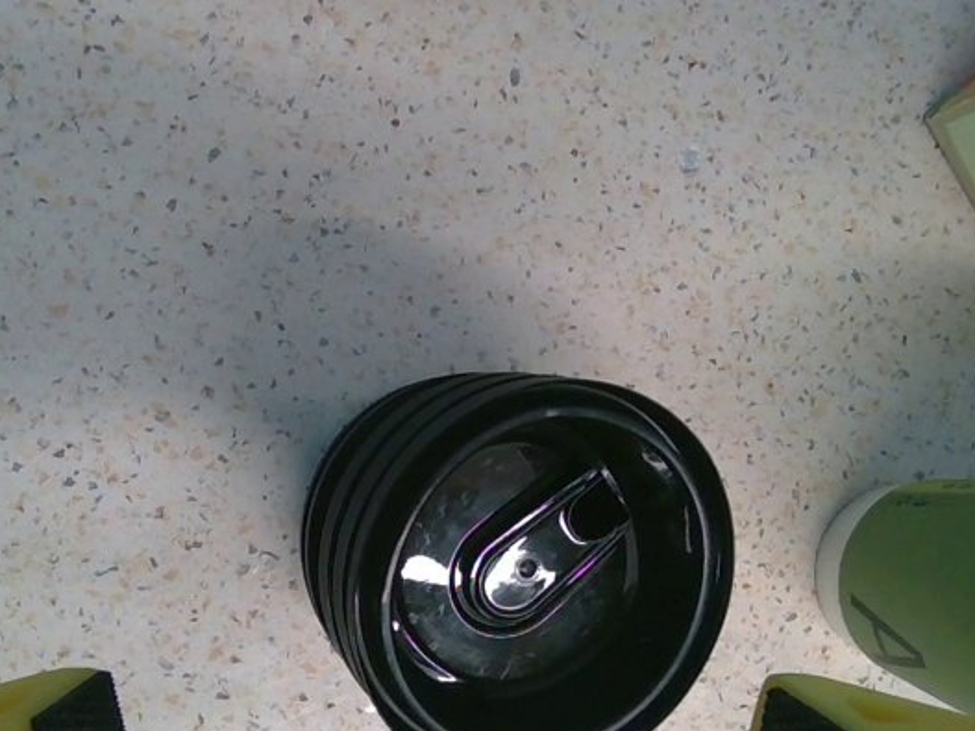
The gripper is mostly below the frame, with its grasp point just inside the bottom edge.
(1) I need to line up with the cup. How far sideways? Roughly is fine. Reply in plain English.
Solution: 0.14 meters to the right.
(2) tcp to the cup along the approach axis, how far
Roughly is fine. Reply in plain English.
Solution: Still 0.10 meters.
